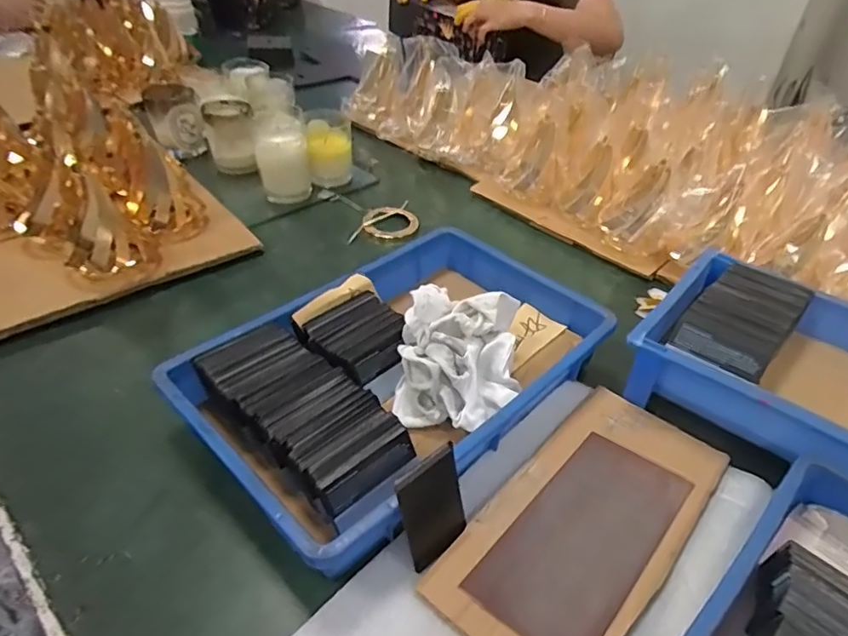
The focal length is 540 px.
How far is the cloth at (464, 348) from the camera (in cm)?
49.8
